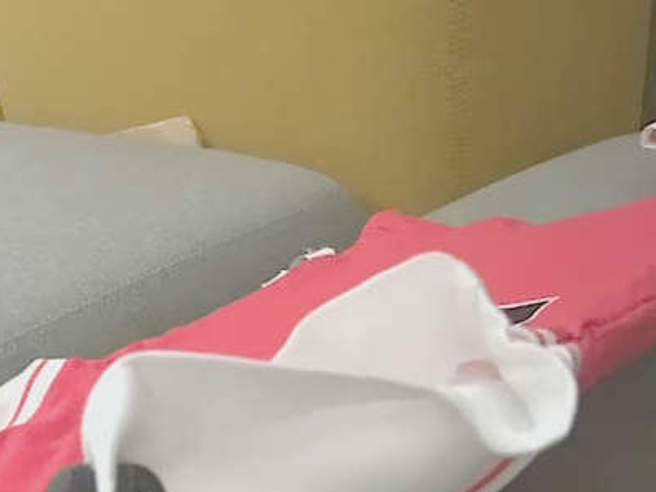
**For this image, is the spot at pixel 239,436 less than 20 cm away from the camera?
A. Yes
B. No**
A.

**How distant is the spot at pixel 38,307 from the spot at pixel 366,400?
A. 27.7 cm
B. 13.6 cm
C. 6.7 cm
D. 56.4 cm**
D.

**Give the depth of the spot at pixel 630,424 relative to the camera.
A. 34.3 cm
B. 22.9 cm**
A.

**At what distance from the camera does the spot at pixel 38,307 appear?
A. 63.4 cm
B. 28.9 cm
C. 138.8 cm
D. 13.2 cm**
A.

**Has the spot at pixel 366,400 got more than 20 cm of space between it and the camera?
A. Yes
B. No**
B.

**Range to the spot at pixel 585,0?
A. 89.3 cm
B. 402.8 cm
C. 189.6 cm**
A.

